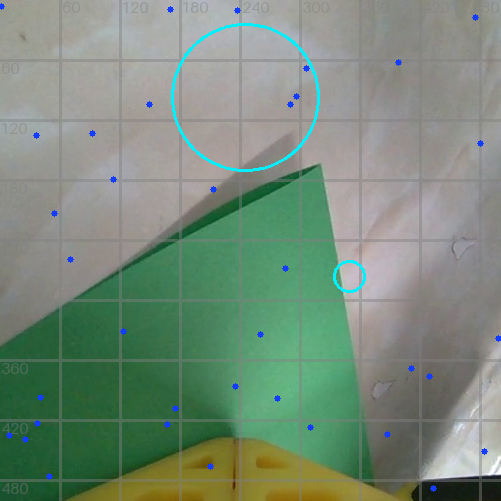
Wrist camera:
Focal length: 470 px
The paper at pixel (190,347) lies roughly 29 millimeters from the fingertips.
